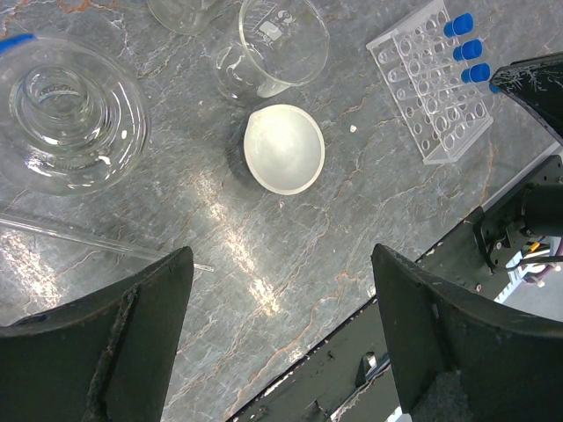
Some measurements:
<question>Do you think pixel (303, 29) or pixel (365, 252) is closer to the camera?</question>
<answer>Pixel (303, 29) is closest.</answer>
<question>Next: pixel (216, 270) or pixel (333, 275), which is closer to the camera?</question>
<answer>Pixel (216, 270), I think.</answer>
<question>What is the distance between the camera and pixel (317, 199)?</question>
<answer>I'd say 29 centimetres.</answer>
<question>how far between pixel (69, 228) and pixel (317, 199)</question>
<answer>The distance is about 18 centimetres.</answer>
